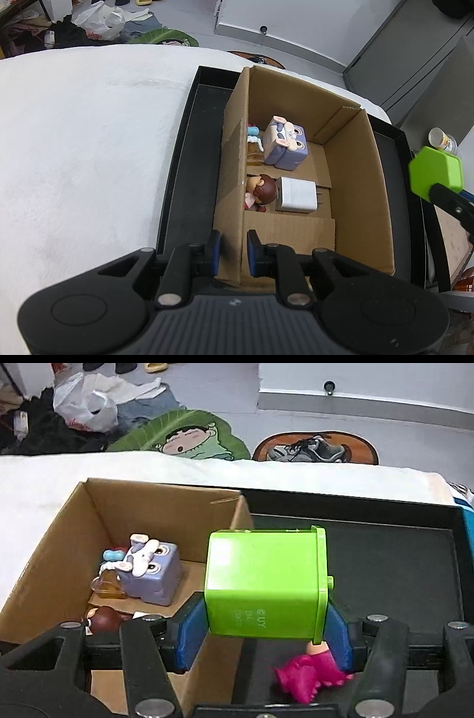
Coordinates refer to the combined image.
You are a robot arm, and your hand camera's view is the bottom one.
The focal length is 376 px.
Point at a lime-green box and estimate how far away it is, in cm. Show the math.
Pixel: (265, 584)
Opposite edges: (205, 576), (331, 586)
Size in the image = √((331 - 205)² + (586 - 576)²) = 126 px
Actual size ≈ 4.5 cm
Depth = focal length × actual size / size in the image = 376 × 4.5 / 126 = 13.4 cm
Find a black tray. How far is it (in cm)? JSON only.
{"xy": [396, 562], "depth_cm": 35.5}
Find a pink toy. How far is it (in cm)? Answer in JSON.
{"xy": [311, 675], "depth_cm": 25.7}
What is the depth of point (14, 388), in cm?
140.3
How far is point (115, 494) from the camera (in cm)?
31.8
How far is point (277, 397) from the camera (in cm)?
140.5
